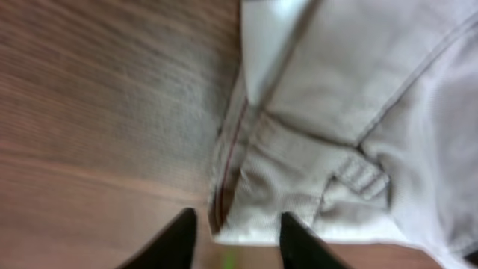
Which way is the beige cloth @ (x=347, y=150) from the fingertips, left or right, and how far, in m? 0.055 metres to the right
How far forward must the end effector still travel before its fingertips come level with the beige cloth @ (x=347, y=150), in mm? 37 millimetres
